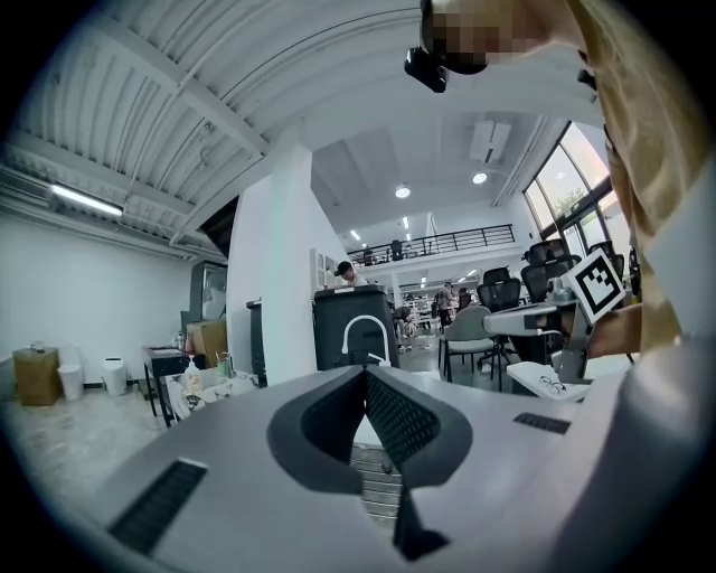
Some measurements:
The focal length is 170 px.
The real-world distance between the spot at x=422, y=250 and the spot at x=394, y=144 is approximately 355 centimeters.
The spot at x=422, y=250 is at a depth of 586 centimeters.
The real-world distance between the spot at x=515, y=260 and the spot at x=225, y=350 is approximately 804 centimeters.
